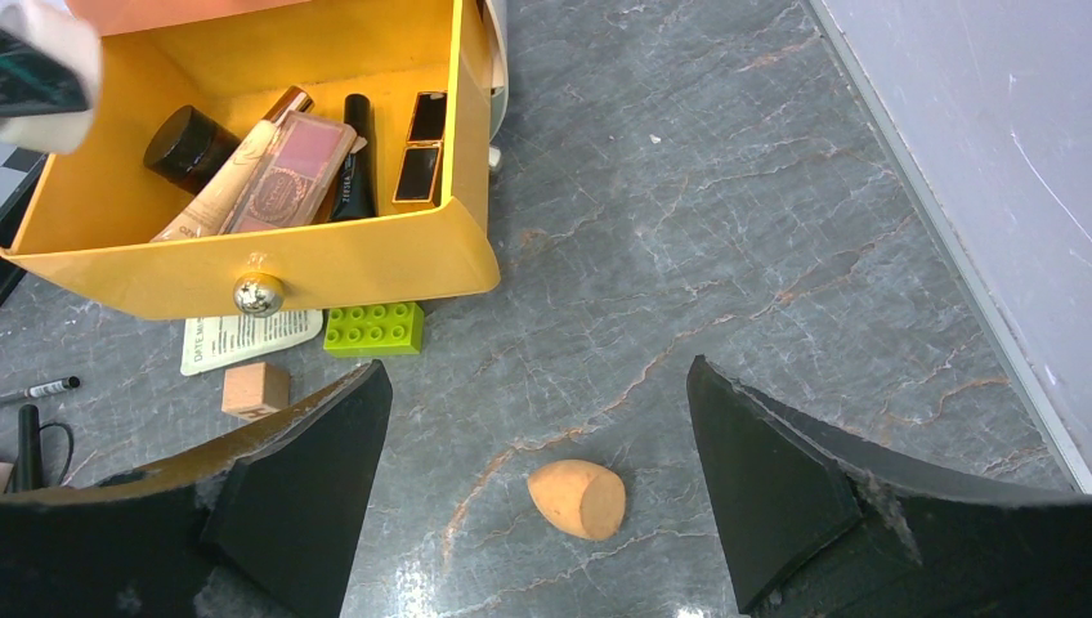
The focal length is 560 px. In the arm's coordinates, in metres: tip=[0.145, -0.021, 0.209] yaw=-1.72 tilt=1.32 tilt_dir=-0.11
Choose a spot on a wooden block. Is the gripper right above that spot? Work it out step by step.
Wooden block: at (255, 383)
Where the gripper would land: (598, 470)
Gap right in the picture: about -0.224 m
Gap up in the picture: about 0.063 m
Picture right, in the arm's axes = (cos(yaw), sin(yaw)) = (cos(-1.72), sin(-1.72)) = (-0.149, -0.989)
Picture up, in the arm's axes = (-sin(yaw), cos(yaw)) = (0.989, -0.149)
Move = gap right * picture right + gap up * picture up = -0.224 * (-0.149, -0.989) + 0.063 * (0.989, -0.149) = (0.096, 0.212) m
Goal = tip + move = (0.145, -0.021) + (0.096, 0.212) = (0.241, 0.191) m
Distance to move = sqrt(0.096^2 + 0.212^2) = 0.233 m
Lined up (within 0.02 m)? 0.233 >= 0.02, so no
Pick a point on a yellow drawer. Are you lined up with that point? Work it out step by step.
Yellow drawer: at (388, 50)
Where the gripper would land: (598, 470)
Gap right in the picture: about -0.112 m
Gap up in the picture: about 0.244 m
Picture right, in the arm's axes = (cos(yaw), sin(yaw)) = (cos(-1.72), sin(-1.72)) = (-0.149, -0.989)
Picture up, in the arm's axes = (-sin(yaw), cos(yaw)) = (0.989, -0.149)
Move = gap right * picture right + gap up * picture up = -0.112 * (-0.149, -0.989) + 0.244 * (0.989, -0.149) = (0.258, 0.074) m
Goal = tip + move = (0.145, -0.021) + (0.258, 0.074) = (0.403, 0.053) m
Distance to move = sqrt(0.258^2 + 0.074^2) = 0.268 m
Lined up (within 0.02 m)? 0.268 >= 0.02, so no
